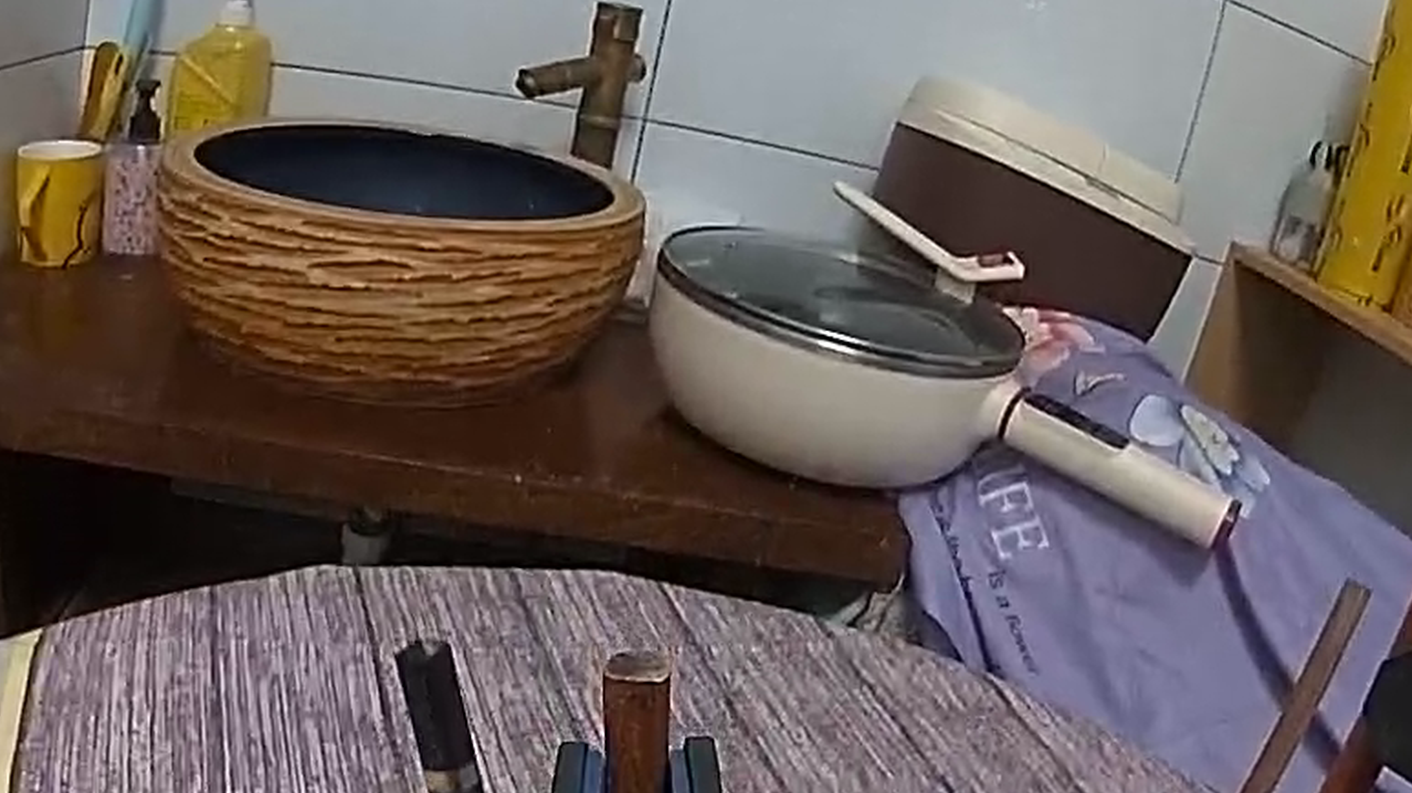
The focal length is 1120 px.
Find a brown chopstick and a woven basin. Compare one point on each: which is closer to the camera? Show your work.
Brown chopstick: pixel (1348, 603), depth ≈ 20.5 cm
Woven basin: pixel (344, 256), depth ≈ 68.8 cm
Depths: 20.5 < 68.8
Closer to the camera: brown chopstick
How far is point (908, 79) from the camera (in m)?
1.077
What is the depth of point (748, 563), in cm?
75.4
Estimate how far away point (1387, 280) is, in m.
0.987
